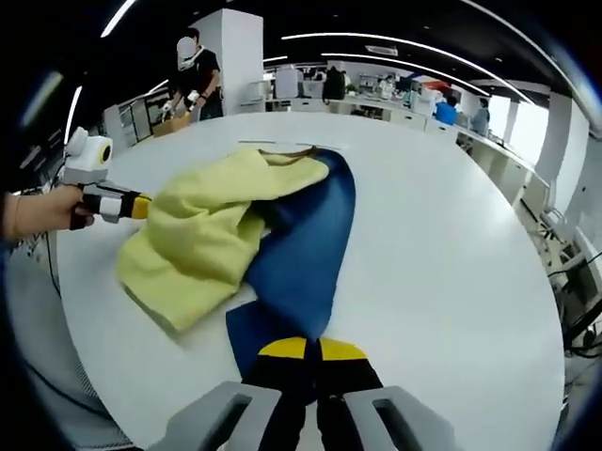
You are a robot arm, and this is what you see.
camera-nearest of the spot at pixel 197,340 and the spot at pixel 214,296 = spot at pixel 197,340
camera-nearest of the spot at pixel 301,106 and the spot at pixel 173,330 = spot at pixel 173,330
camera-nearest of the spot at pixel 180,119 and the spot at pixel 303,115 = spot at pixel 303,115
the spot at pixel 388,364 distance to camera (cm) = 11.0
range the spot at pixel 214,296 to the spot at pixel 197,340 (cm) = 3.9
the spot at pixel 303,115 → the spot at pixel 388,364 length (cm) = 92.5
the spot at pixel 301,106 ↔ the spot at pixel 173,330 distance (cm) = 245.9
